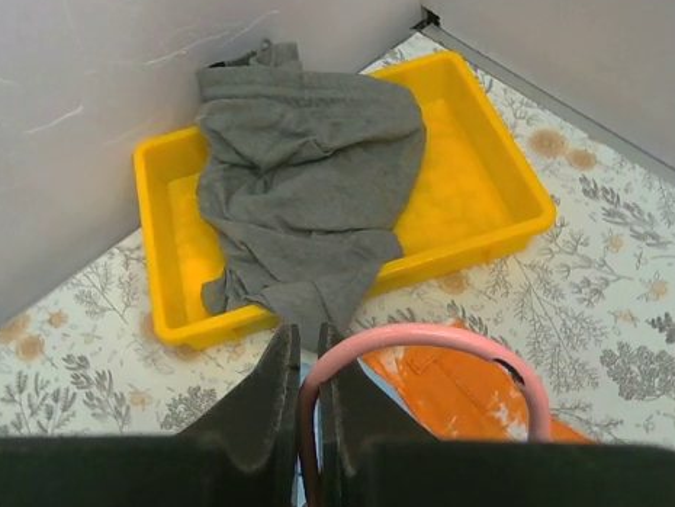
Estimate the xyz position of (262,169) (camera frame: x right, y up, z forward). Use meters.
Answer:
(-0.078, 0.086, 0.586)

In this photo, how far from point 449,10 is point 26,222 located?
0.565 meters

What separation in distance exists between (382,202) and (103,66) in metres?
0.296

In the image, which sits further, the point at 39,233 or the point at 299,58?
the point at 299,58

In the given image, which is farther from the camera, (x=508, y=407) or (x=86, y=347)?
(x=86, y=347)

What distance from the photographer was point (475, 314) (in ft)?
1.760

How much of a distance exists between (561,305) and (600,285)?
43 mm

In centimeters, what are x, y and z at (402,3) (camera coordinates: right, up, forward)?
(8.6, 32.9, 75.8)

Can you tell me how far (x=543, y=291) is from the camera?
0.541 metres

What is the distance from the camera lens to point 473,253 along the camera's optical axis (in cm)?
53.4

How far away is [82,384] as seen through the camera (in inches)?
21.38

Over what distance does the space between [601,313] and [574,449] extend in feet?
1.776

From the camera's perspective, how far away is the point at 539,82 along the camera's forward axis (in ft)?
2.264

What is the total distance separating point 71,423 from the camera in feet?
1.718

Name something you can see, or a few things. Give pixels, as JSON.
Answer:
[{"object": "hanger", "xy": [418, 331]}]

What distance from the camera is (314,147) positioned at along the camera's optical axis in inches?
22.59

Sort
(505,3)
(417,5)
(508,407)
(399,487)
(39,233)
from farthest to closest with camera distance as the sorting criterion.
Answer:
(417,5) > (505,3) > (39,233) > (508,407) > (399,487)

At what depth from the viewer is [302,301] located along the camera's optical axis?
487 millimetres
